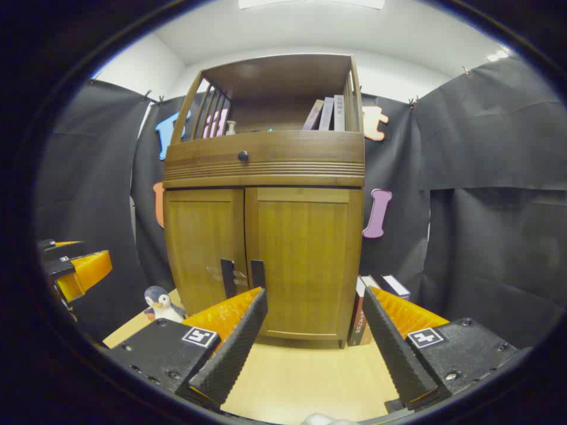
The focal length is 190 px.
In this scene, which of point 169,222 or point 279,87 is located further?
point 279,87

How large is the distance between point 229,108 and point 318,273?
929mm

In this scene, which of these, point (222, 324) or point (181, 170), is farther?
point (181, 170)

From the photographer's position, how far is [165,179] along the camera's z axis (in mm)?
473

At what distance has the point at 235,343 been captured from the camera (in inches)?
3.02

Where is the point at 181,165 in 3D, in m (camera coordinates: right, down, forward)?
(-0.296, -0.149, 0.466)

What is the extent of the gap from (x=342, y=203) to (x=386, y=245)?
2.443ft

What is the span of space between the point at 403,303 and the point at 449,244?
3.172 ft

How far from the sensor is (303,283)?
0.446m

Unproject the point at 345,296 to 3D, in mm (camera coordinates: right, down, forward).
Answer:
(154, 249, 429)

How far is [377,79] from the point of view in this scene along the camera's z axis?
895 millimetres

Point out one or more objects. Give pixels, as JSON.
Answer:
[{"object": "toy penguin", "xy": [160, 303]}]

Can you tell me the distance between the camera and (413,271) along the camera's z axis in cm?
91.7

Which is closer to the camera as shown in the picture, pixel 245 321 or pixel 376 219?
pixel 245 321

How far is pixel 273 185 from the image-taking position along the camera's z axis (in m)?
0.432

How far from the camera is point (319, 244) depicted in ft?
1.401

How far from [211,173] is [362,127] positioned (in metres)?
0.406

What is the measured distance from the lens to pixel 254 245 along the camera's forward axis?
45.9cm
